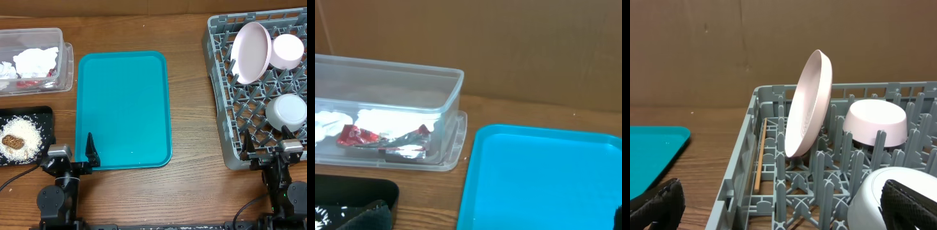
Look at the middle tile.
Ignoring left-right and up-down, how far ahead of the fingers along the gripper's pointing direction is the red wrapper at column 354, row 135, in millimeters? Tell me briefly. -> Around 216 millimeters to go.
teleop check: sideways distance from claw to the red wrapper at column 354, row 135, in millimeters? Tell me briefly. -> Maybe 207 millimeters to the left.
